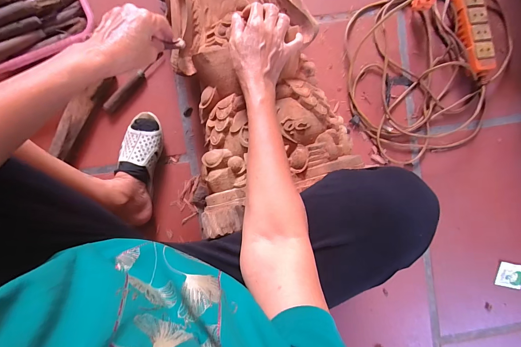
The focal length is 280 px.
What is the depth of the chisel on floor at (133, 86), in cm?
61.6
